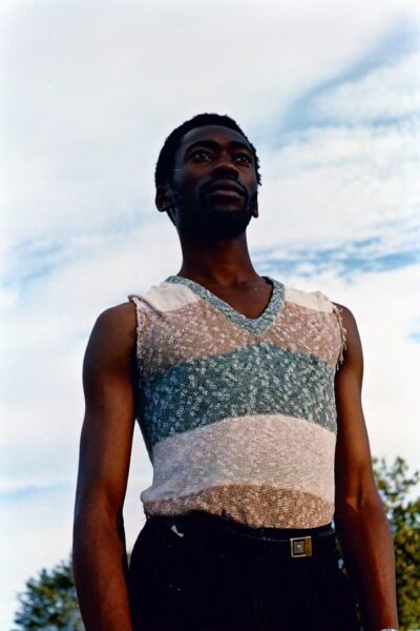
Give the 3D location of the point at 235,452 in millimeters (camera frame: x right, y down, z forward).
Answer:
(86, 456, 3289)

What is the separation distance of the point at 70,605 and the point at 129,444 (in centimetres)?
2360

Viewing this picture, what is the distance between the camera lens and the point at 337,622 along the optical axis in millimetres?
3279

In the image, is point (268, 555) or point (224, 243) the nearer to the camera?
point (268, 555)

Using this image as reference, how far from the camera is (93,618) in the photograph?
325 centimetres

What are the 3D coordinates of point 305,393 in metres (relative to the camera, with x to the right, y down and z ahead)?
(0.34, 0.28, 3.49)

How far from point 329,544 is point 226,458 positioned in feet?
1.58

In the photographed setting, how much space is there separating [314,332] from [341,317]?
253 mm

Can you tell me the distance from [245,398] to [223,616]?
719 millimetres

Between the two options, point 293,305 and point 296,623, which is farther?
point 293,305

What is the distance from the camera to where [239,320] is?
142 inches

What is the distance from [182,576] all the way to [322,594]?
474 mm

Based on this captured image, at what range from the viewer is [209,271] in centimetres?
399

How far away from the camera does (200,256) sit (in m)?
4.04

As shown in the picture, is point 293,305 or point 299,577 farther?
point 293,305

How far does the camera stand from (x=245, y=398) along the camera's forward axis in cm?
338

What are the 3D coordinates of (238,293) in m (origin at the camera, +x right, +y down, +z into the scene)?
(0.11, -0.08, 3.87)

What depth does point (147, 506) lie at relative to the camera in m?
3.37

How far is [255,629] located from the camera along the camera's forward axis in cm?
314

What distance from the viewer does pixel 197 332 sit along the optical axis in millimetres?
3543

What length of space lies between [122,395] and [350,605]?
107 centimetres
